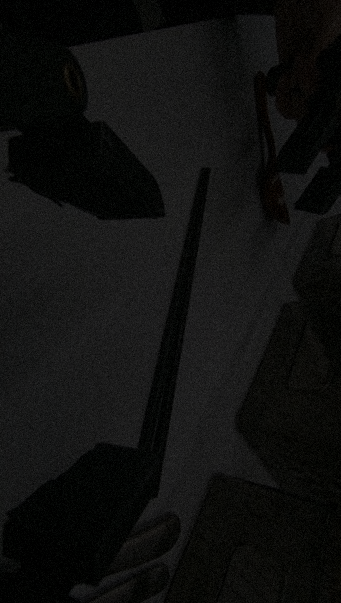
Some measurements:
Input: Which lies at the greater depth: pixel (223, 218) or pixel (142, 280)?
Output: pixel (223, 218)
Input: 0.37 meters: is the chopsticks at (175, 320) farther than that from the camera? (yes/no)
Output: no
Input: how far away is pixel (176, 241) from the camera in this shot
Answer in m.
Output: 0.222 meters
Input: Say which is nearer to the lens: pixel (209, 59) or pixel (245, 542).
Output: pixel (245, 542)
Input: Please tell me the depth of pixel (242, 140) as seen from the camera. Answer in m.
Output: 0.313 meters
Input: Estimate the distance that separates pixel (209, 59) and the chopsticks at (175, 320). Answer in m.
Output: 0.261 meters
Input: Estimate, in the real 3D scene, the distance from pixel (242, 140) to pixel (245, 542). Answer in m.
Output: 0.331 meters
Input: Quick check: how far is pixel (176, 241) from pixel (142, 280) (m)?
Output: 0.046 meters
